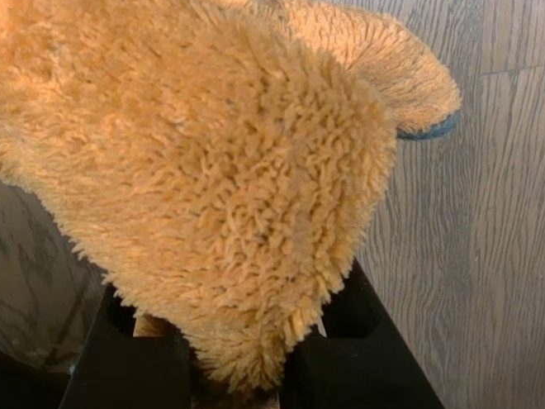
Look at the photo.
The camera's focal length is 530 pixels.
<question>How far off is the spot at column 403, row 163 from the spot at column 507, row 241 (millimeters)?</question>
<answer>145 mm</answer>
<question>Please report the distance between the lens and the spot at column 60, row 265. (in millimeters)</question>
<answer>490 mm</answer>
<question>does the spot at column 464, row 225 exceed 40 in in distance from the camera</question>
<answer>nope</answer>
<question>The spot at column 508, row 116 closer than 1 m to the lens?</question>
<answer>yep</answer>
